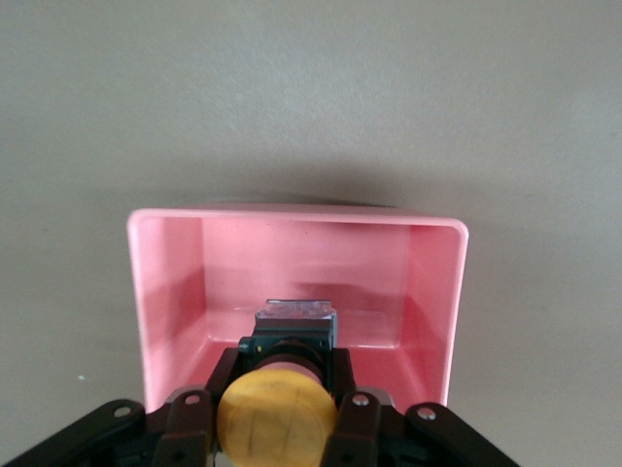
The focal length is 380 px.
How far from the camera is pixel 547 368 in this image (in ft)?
0.801

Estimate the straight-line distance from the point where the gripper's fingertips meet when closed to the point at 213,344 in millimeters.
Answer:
98

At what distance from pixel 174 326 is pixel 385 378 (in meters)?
0.125

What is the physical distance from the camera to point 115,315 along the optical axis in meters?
0.245

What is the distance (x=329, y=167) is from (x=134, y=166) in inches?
4.56

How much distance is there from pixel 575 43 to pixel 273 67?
0.163 m

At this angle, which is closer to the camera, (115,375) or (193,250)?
(193,250)

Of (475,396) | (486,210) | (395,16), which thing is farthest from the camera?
(475,396)

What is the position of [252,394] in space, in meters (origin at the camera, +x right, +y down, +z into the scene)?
(-0.018, 0.048, 0.112)

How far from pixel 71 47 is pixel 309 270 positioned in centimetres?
18.5

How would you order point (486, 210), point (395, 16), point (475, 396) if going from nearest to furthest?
point (395, 16) < point (486, 210) < point (475, 396)

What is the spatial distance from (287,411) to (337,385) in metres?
0.024

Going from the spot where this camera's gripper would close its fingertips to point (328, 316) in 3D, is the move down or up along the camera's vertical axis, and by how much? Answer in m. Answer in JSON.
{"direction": "up", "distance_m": 0.024}

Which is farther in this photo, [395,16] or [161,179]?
[161,179]

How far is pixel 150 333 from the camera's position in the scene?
17.4 centimetres

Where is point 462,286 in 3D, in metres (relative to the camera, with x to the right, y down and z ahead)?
(0.093, 0.032, 0.234)

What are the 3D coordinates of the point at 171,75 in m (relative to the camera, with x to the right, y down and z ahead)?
(-0.080, -0.090, 0.210)

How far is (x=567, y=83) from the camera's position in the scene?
0.204m

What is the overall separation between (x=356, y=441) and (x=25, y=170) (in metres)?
0.244

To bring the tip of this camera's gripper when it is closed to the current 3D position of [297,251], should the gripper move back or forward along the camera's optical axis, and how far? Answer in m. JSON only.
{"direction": "forward", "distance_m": 0.065}

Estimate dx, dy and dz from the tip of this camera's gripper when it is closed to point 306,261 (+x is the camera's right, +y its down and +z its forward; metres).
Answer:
(0.007, -0.044, 0.066)

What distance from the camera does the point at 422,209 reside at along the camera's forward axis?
22.2cm

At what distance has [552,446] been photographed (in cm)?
25.7

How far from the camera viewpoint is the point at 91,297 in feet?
0.796

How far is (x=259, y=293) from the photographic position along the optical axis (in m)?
0.236

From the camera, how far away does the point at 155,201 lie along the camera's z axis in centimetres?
22.7

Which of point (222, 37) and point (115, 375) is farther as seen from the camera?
point (115, 375)
